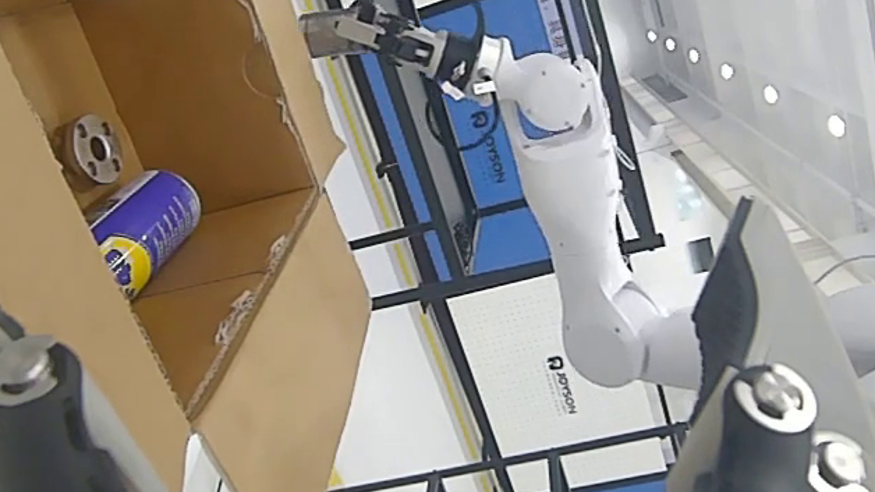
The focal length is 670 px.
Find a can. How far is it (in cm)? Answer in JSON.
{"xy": [146, 220], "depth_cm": 48.4}
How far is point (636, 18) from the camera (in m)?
6.390
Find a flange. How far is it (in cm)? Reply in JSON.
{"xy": [88, 147], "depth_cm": 49.9}
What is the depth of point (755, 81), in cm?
598.0
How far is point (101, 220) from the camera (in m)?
0.456
